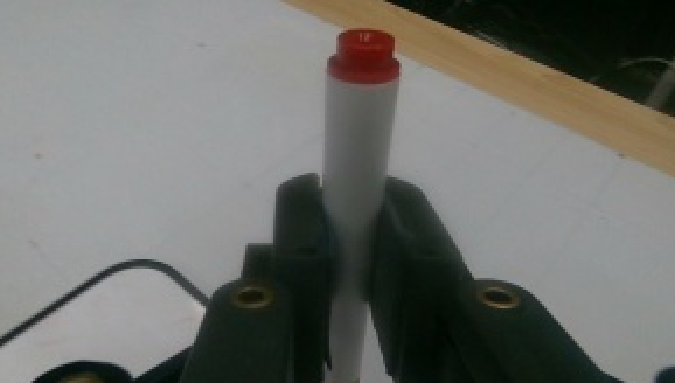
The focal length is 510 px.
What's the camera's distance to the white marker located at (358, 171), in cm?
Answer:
8.5 centimetres
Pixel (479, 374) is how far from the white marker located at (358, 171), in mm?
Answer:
36 millimetres
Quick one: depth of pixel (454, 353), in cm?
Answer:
7.5 centimetres
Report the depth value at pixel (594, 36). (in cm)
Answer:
152.2 centimetres
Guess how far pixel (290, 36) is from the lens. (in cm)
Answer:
32.9 centimetres
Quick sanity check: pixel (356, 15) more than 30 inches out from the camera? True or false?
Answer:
False
